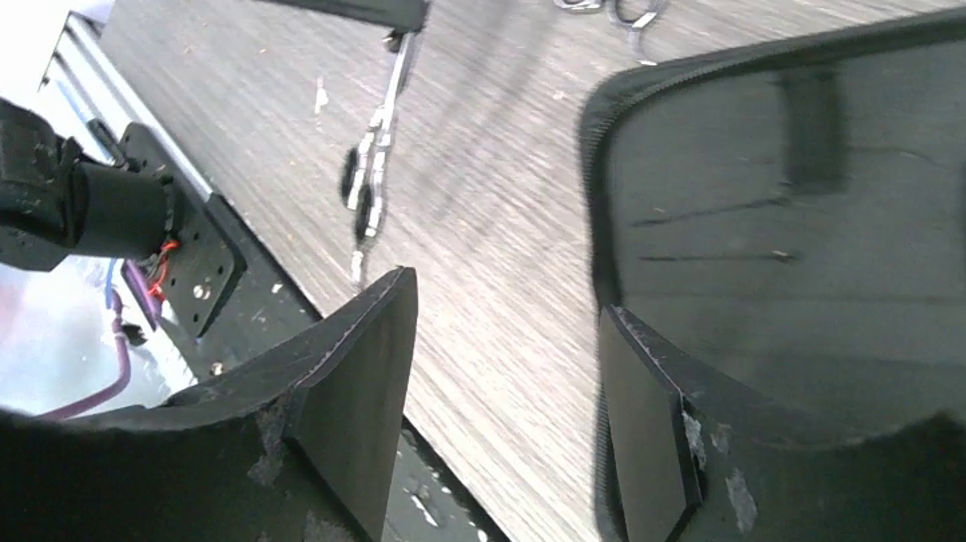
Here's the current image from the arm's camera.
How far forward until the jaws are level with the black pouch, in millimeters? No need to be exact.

55 millimeters

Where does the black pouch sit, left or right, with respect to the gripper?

right

